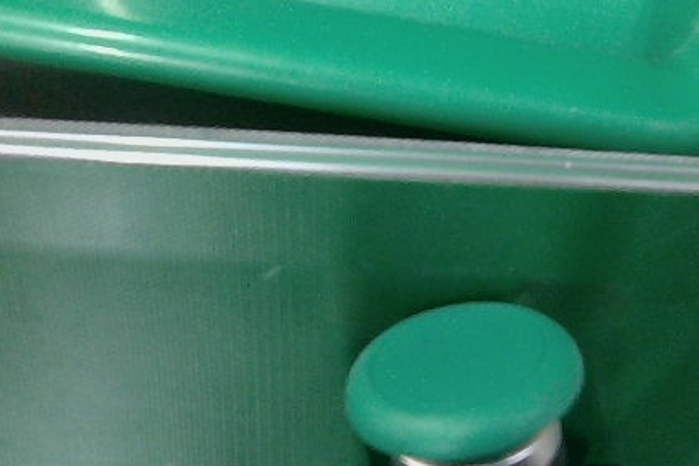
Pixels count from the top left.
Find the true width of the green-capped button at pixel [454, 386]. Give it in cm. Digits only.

3.8

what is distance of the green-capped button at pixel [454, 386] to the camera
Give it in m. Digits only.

0.124

